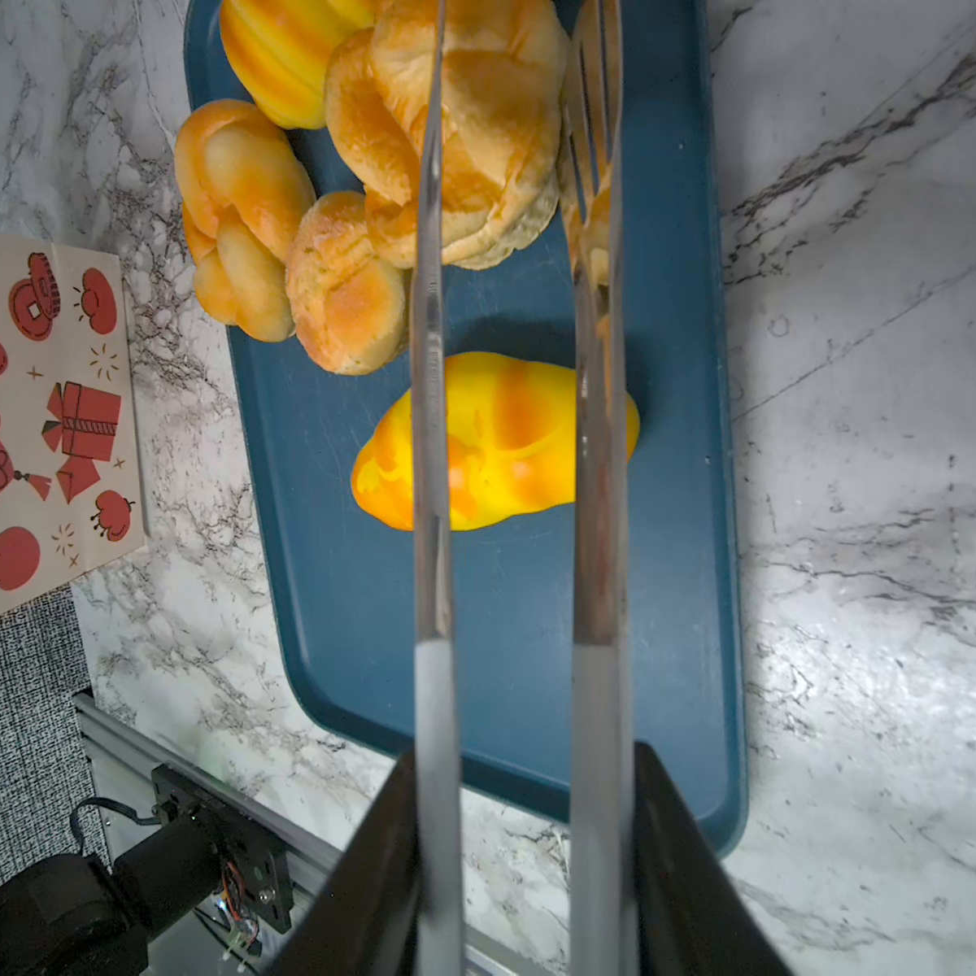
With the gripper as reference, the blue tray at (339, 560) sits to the left.
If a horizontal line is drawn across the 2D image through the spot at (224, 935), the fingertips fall above it.
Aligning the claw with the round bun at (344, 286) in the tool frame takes 0.070 meters to the left and 0.054 meters up.
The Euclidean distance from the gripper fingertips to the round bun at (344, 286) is 0.177 meters.
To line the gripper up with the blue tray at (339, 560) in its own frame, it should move 0.103 meters to the left and 0.087 meters down.
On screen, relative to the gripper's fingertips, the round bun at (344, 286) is higher.
